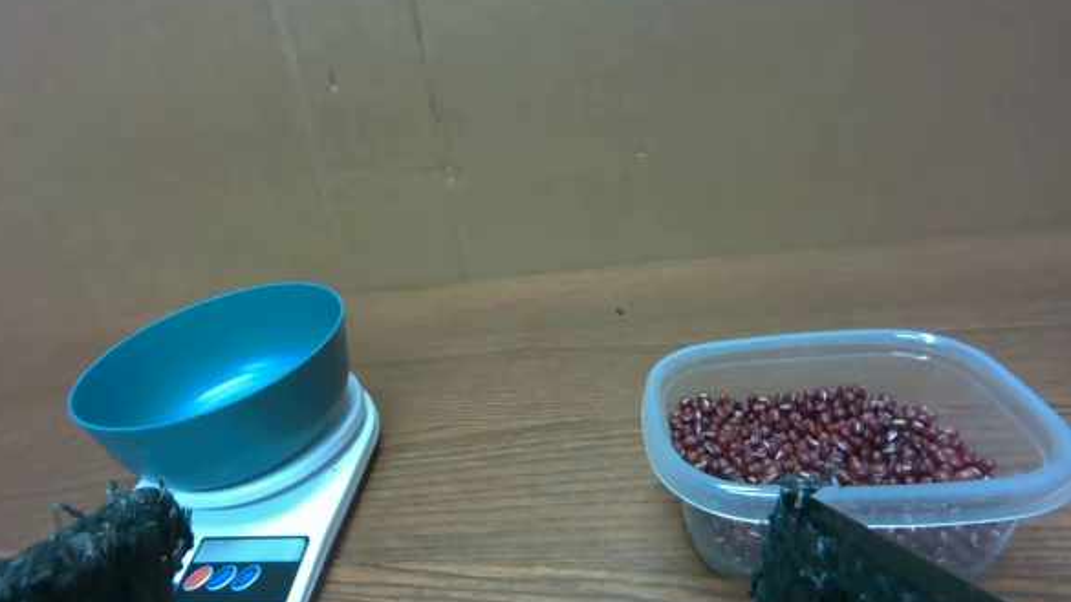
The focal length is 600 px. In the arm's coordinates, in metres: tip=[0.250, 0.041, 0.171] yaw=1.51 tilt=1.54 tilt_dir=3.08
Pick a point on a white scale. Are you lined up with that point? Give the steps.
White scale: at (270, 522)
Spot straight below the gripper: below the image
Offset right in the image ≈ -0.152 m
Offset up in the image ≈ 0.174 m
Image right, in the arm's axes = (cos(yaw), sin(yaw)) = (cos(1.51), sin(1.51)) = (0.061, 0.998)
Image up, in the arm's axes = (-sin(yaw), cos(yaw)) = (-0.998, 0.061)
Move = offset right × image right + offset up × image up = -0.152 × (0.061, 0.998) + 0.174 × (-0.998, 0.061) = (-0.183, -0.141) m
Goal = tip + move = (0.250, 0.041) + (-0.183, -0.141) = (0.067, -0.100) m
Distance to move = √((-0.183)² + (-0.141)²) = 0.231 m
Lined up (within 0.02 m)? 0.231 ≥ 0.02, so no
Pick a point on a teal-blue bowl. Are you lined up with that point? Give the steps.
Teal-blue bowl: at (240, 399)
Spot straight below the gripper: below the image
Offset right in the image ≈ -0.141 m
Offset up in the image ≈ 0.180 m
Image right, in the arm's axes = (cos(yaw), sin(yaw)) = (cos(1.51), sin(1.51)) = (0.061, 0.998)
Image up, in the arm's axes = (-sin(yaw), cos(yaw)) = (-0.998, 0.061)
Move = offset right × image right + offset up × image up = -0.141 × (0.061, 0.998) + 0.180 × (-0.998, 0.061) = (-0.188, -0.130) m
Goal = tip + move = (0.250, 0.041) + (-0.188, -0.130) = (0.062, -0.089) m
Distance to move = √((-0.188)² + (-0.130)²) = 0.229 m
Lined up (within 0.02 m)? 0.229 ≥ 0.02, so no
